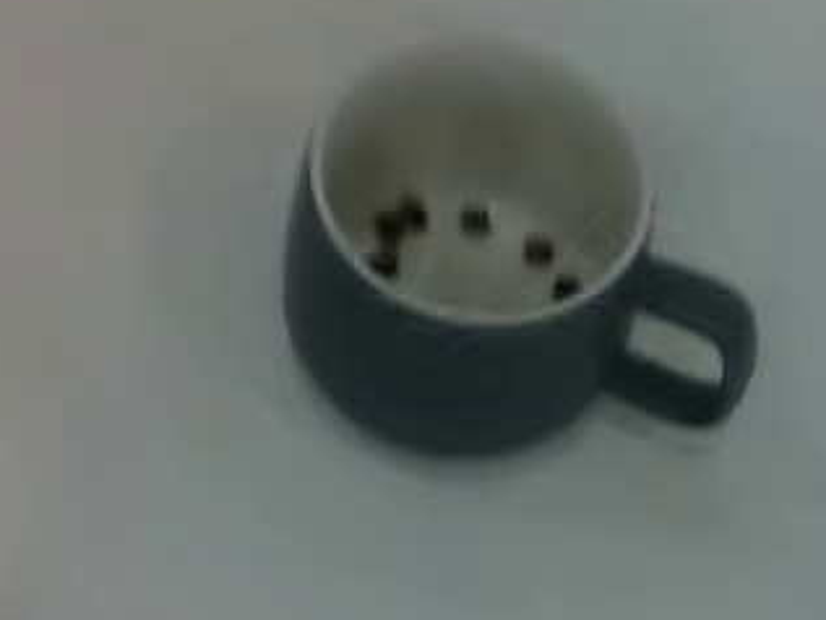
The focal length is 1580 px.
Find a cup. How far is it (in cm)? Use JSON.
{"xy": [459, 319], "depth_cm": 37.1}
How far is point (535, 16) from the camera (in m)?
0.503
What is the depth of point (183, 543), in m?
0.427
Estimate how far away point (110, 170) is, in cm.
46.2
